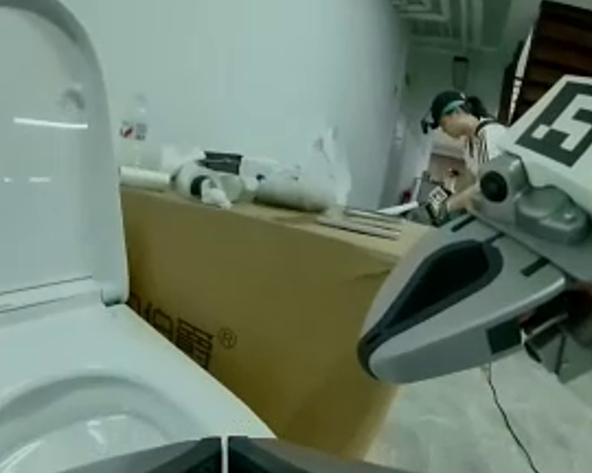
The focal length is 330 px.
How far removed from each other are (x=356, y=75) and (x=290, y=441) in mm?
2440

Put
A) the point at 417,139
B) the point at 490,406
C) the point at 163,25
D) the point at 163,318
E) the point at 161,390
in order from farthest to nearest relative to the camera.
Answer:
the point at 417,139 → the point at 490,406 → the point at 163,25 → the point at 163,318 → the point at 161,390

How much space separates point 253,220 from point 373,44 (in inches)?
108.55

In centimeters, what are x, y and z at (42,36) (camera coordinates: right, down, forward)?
(-37.6, -33.6, 39.1)

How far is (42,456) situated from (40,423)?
0.181 feet

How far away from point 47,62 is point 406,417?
134.5 cm

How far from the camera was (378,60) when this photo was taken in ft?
9.11

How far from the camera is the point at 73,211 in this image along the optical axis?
464 mm

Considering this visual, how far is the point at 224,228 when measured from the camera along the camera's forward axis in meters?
0.47

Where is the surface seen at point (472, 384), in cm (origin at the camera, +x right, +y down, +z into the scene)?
(79.8, 61.9, 134.0)

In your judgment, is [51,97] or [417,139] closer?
[51,97]

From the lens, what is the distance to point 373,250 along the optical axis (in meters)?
0.39

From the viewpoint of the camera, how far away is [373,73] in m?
2.73

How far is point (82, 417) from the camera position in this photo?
0.38 metres

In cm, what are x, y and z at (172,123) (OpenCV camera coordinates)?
(-35.6, -34.6, 92.5)

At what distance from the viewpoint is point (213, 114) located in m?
1.09

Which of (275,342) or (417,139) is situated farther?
(417,139)

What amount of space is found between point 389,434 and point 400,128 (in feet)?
12.92

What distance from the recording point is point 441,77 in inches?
163.82

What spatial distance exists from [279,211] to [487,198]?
0.51 m

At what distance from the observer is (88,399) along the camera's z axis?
1.244 feet

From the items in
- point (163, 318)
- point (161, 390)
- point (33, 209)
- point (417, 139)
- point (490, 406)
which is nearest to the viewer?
point (161, 390)
